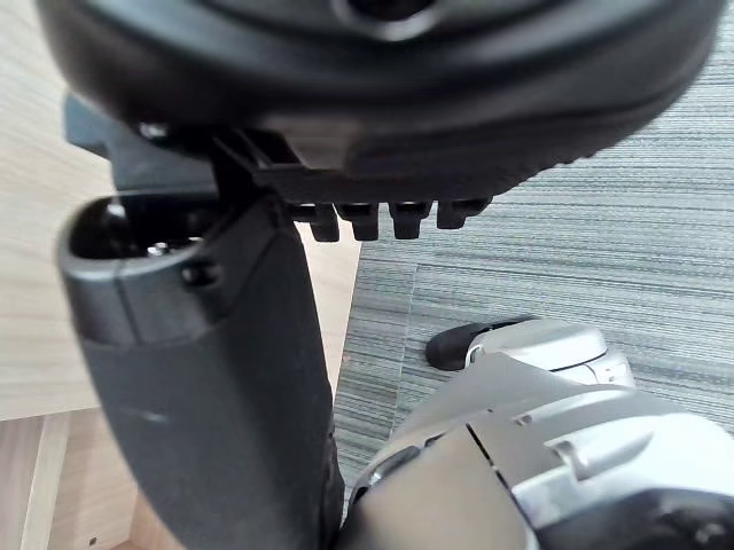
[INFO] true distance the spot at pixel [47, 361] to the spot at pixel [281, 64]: 25.3cm.
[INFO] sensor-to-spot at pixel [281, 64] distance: 4.1cm.
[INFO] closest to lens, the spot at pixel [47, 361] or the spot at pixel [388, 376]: The spot at pixel [47, 361].
